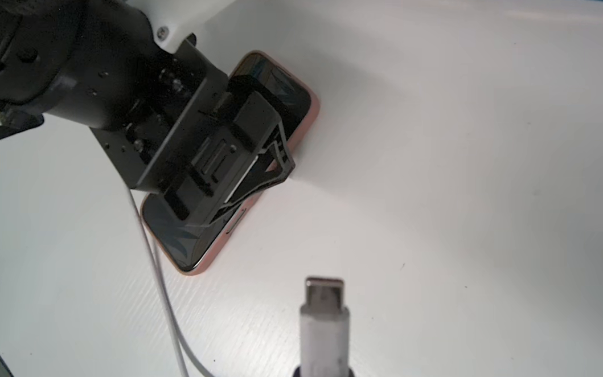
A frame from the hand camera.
Q1. Depth to the spot at x=157, y=134, please. I need it in m.
A1. It's roughly 0.180 meters from the lens.

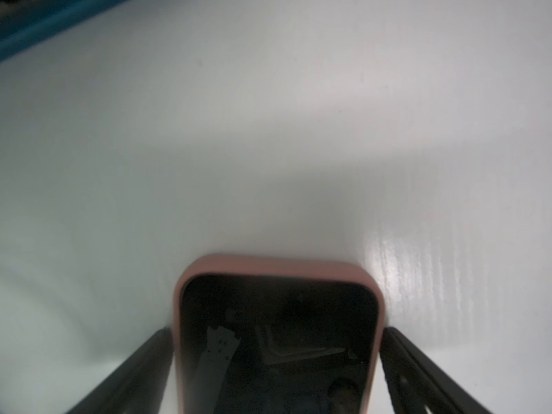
Q2. Depth to the spot at x=156, y=47, please. I need it in m.
A2. It's roughly 0.070 meters from the lens.

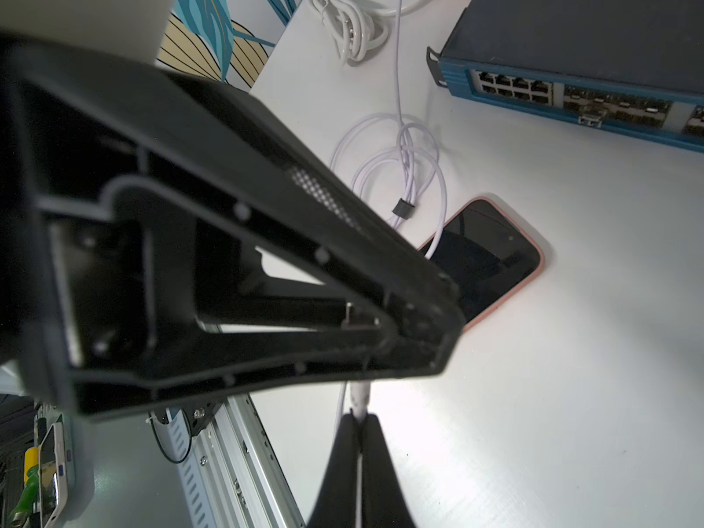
Q3. Depth to the spot at x=346, y=99, please. I need it in m.
A3. It's roughly 0.362 meters from the lens.

